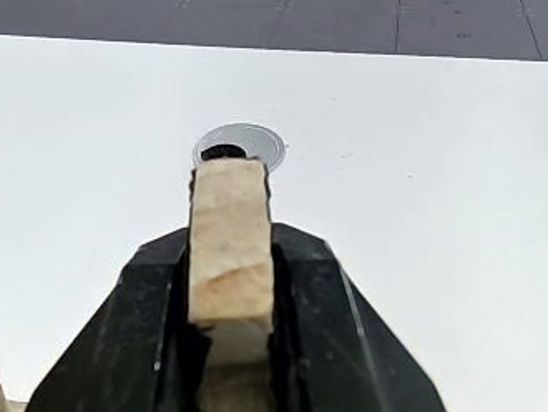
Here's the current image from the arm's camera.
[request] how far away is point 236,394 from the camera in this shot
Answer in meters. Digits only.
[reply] 0.074
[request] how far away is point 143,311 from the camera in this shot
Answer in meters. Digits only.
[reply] 0.066
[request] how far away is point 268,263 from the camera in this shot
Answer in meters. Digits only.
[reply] 0.071
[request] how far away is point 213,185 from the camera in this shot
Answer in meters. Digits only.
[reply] 0.085
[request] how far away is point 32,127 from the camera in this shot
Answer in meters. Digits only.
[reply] 0.341
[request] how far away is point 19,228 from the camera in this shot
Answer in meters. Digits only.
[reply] 0.268
